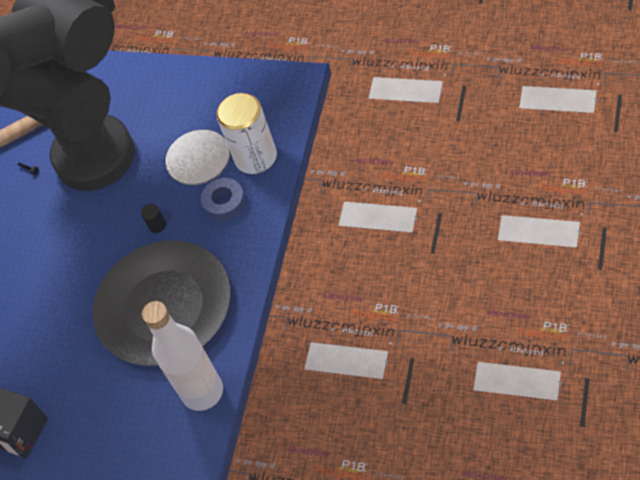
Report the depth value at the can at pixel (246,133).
180 centimeters, roughly.
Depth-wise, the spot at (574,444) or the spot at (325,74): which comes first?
The spot at (325,74), it seems.
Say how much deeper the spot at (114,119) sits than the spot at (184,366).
36 centimeters farther.
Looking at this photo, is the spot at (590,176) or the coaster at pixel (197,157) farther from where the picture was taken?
My answer is the spot at (590,176).
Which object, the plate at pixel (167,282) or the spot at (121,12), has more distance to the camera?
The spot at (121,12).
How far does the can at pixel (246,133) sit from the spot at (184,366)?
My estimate is 39 centimeters.
